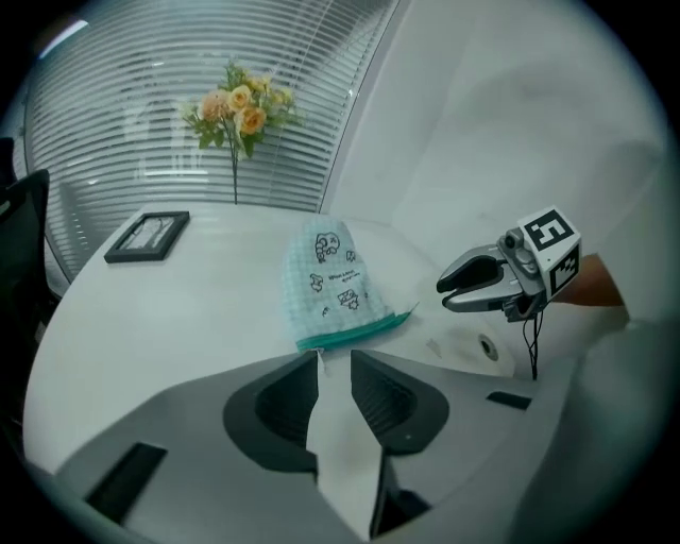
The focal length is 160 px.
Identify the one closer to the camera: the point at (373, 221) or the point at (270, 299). the point at (270, 299)
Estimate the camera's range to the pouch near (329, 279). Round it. about 0.22 meters
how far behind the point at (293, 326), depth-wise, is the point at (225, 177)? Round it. about 0.17 meters
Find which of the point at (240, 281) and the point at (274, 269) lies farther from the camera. the point at (274, 269)
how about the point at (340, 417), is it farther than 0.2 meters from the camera no
